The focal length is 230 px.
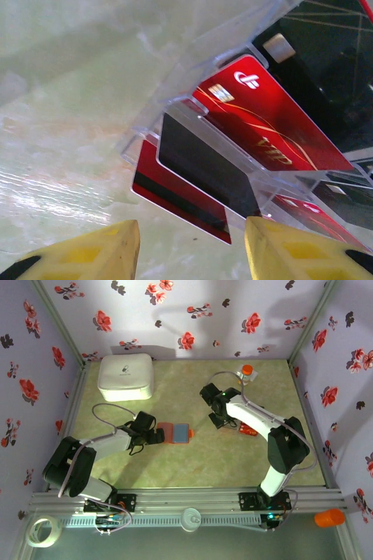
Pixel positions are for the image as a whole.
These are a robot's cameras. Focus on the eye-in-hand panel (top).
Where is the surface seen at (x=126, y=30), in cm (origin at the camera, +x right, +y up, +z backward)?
(-4.2, 7.6, -15.5)

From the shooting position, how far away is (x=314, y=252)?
0.069 metres

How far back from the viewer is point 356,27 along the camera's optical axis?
3.11 inches

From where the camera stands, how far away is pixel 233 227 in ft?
0.733

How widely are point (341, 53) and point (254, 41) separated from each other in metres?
0.034

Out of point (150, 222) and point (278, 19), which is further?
point (150, 222)

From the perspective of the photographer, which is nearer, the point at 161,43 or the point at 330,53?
the point at 330,53

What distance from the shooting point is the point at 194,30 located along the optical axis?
0.554 ft

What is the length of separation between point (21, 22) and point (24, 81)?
0.115 feet

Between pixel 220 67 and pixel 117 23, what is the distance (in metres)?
0.093

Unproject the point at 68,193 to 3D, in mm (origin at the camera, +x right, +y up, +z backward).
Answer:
(-89, -39, -168)

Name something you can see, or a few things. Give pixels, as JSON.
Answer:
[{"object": "clear tray", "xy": [175, 99]}]

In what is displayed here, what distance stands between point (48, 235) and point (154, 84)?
14.0 centimetres

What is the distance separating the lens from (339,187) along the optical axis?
148 mm

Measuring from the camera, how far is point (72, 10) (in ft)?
0.468

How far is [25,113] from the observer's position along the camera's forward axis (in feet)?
0.484

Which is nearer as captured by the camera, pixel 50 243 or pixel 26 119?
pixel 26 119

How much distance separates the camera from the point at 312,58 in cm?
9.3
